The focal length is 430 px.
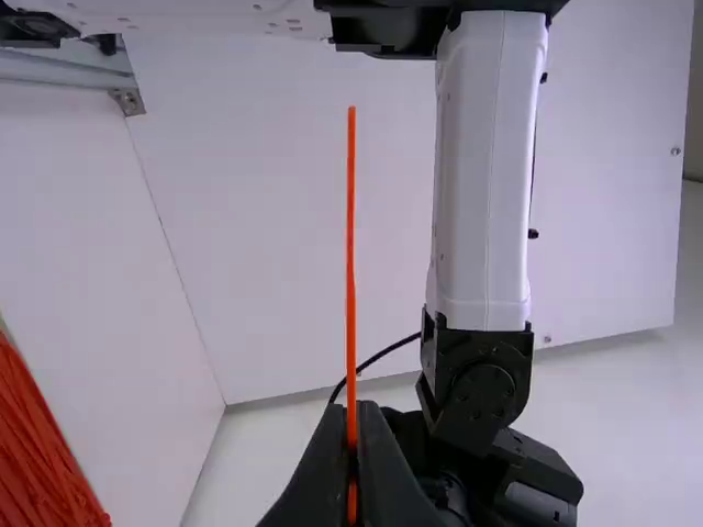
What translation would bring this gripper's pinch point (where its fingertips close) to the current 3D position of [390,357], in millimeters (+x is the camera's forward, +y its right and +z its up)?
(829, 80, -155)

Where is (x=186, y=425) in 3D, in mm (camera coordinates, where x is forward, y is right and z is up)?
(758, -295, -278)

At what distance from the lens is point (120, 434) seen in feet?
1.871

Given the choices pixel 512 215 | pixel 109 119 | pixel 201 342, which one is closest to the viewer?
pixel 512 215

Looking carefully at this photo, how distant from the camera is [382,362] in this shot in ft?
3.044

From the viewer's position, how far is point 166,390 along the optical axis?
0.710 meters

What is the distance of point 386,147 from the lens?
774 mm

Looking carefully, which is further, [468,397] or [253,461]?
[253,461]

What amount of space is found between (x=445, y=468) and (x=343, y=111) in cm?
62.9

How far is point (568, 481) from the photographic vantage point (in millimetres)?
278

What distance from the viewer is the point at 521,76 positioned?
23.0 cm

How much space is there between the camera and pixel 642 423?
2.427 feet

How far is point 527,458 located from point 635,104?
757 millimetres

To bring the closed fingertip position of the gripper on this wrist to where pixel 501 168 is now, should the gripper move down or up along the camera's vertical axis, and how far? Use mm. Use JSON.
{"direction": "up", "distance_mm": 91}

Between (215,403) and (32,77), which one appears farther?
(215,403)

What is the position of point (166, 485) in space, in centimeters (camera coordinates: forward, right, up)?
(65.7, -28.7, -33.4)

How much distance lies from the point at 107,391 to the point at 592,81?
911 mm

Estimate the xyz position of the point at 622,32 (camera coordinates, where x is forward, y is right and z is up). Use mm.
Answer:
(728, 460, 404)

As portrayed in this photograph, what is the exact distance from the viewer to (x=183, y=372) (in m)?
0.784

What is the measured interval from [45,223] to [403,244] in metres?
0.569

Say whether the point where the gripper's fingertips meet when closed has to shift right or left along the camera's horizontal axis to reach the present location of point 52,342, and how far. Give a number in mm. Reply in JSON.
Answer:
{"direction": "left", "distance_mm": 339}

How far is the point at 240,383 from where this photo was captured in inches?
36.67

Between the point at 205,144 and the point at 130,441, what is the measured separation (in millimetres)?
490

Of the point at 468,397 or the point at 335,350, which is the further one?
the point at 335,350

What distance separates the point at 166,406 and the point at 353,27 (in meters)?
0.651

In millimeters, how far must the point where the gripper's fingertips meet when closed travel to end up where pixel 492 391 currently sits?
175

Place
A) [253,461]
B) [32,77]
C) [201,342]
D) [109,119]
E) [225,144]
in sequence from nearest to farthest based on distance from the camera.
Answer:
[32,77] < [109,119] < [225,144] < [253,461] < [201,342]
